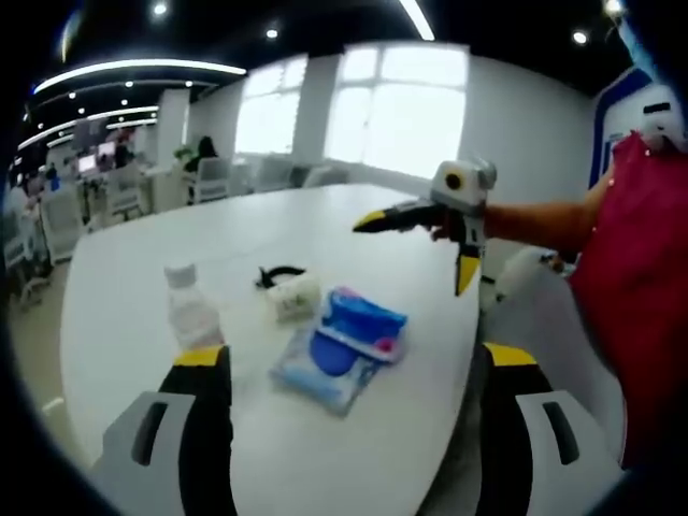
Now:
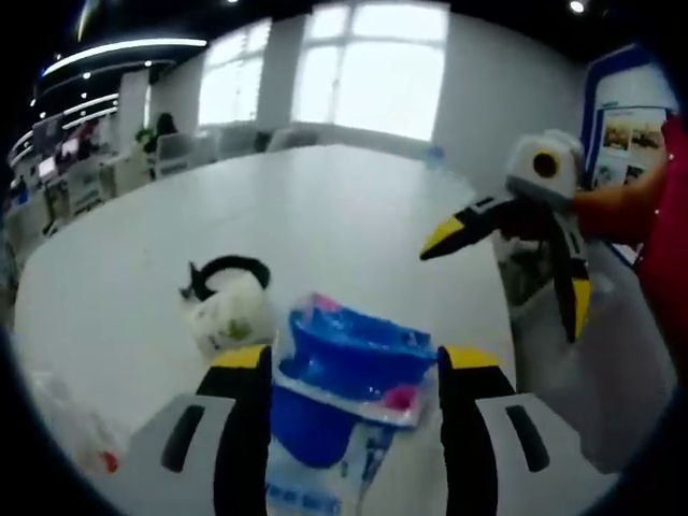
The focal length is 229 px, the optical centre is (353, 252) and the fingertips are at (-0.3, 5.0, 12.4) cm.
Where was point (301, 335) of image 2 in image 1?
[335, 304]
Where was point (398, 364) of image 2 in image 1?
[384, 324]
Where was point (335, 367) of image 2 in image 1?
[350, 323]
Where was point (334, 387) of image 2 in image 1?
[349, 334]
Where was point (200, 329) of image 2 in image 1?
[279, 297]
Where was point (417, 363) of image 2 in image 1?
[395, 324]
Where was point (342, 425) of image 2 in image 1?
[350, 355]
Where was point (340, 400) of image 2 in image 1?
[351, 342]
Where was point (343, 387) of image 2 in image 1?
[354, 334]
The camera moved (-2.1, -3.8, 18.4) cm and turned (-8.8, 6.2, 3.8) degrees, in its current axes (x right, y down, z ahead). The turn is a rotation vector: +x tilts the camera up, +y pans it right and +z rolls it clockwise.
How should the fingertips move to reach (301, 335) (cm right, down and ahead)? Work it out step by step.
Same point in image 1: (335, 304)
Lens distortion: small
With the camera's turn undone = (335, 304) rotated by (8.8, -6.2, -3.8) degrees = (313, 270)
Shift in y = 270 − 335 = -65 px
Pixels from centre = 270 − 252 = 18 px
Depth = (focal length × move down − pixels from centre × move ahead) ÷ shift = (229 × (-3.8) − 18 × 18.4) ÷ (-65) = (-870.2 − 331.2) ÷ (-65) = -1201.4 ÷ (-65) = 18.5 cm
Right of the camera ≈ -4.5 cm
Down from the camera ≈ 7.2 cm
From the fingertips = (right, down, depth) − fingertips = (-4.5, 7.2, 18.5) − (-0.3, 5.0, 12.4) = (-4.2, 2.2, 6.1) cm
Between the fingers? no
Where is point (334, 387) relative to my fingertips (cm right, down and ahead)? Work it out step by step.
Same point in image 1: (349, 334)
Lens distortion: too large to triangulate
Estimated depth ≈ 16.8 cm
Right of the camera ≈ -1.6 cm
Down from the camera ≈ 11.4 cm
From the fingertips = (right, down, depth) − fingertips = (-1.6, 11.4, 16.8) − (-0.3, 5.0, 12.4) = (-1.3, 6.4, 4.4) cm
Between the fingers? no
